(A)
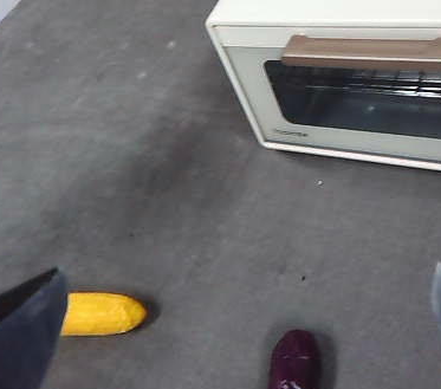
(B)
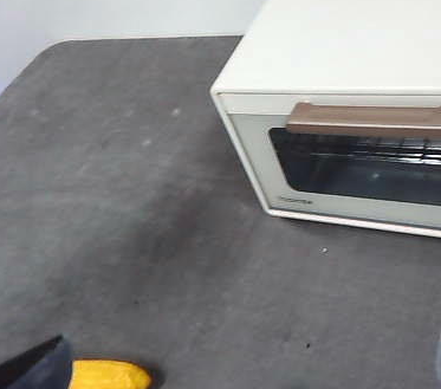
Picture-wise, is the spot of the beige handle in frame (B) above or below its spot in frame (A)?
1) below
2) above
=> 1)
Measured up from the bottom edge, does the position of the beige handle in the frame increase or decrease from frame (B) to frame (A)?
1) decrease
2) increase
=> 2)
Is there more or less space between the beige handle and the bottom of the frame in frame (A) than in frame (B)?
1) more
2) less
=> 1)
